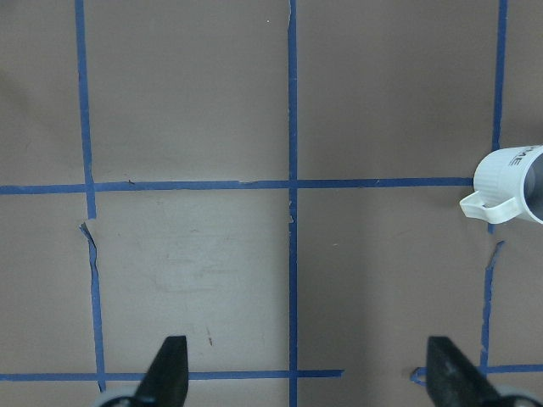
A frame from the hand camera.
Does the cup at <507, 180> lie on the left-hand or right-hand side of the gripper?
Right
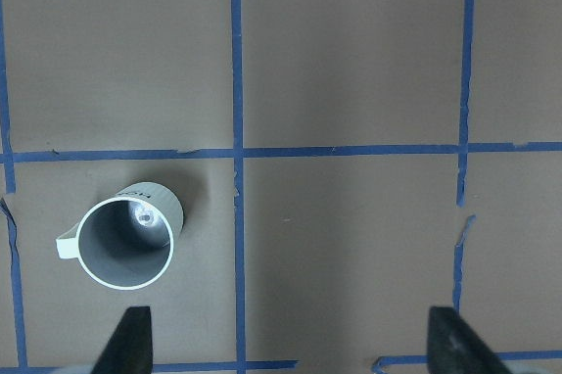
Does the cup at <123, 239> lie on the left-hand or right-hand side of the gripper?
Left
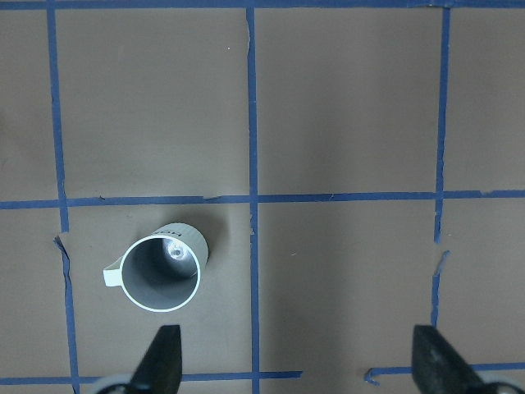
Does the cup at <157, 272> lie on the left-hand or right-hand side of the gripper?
Left
